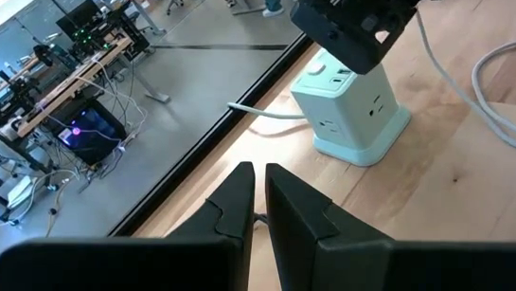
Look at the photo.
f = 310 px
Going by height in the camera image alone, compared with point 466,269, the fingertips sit higher.
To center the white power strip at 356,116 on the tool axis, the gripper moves 10 cm right and 3 cm down.
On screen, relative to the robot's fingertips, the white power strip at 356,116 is higher.
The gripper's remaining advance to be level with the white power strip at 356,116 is 16 cm.
